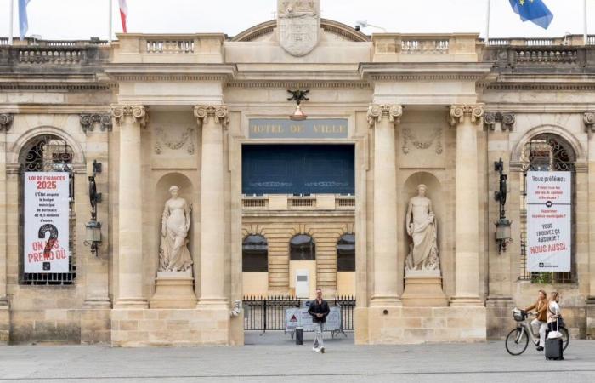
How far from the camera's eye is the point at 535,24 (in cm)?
3566

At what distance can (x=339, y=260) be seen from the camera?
222 ft

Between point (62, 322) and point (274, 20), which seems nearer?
point (62, 322)

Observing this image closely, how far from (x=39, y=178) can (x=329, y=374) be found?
12.8 meters

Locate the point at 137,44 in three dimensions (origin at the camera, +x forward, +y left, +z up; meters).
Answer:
(32.94, 4.23, 3.87)

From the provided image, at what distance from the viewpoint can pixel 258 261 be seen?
2667 inches

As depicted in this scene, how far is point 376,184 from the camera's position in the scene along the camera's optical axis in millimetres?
32938

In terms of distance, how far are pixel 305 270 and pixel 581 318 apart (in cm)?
3511

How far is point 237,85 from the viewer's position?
1316 inches

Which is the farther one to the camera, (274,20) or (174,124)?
(274,20)

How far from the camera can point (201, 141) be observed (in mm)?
33094

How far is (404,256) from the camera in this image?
33.5m

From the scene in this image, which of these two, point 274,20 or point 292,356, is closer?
point 292,356

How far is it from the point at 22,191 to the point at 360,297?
31.7 feet

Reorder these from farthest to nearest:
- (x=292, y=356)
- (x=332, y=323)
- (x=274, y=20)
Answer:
(x=274, y=20)
(x=332, y=323)
(x=292, y=356)

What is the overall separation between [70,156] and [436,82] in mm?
10875

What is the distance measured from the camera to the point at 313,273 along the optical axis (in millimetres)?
68000

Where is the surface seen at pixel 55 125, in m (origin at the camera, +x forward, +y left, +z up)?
(33.97, 6.58, 1.79)

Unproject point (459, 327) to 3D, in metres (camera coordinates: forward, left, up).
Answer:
(32.50, -4.22, -3.53)

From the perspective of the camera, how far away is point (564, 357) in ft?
91.8

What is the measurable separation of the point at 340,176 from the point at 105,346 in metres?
7.82

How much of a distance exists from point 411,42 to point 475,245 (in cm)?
565

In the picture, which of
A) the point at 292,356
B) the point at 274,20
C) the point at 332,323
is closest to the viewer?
the point at 292,356
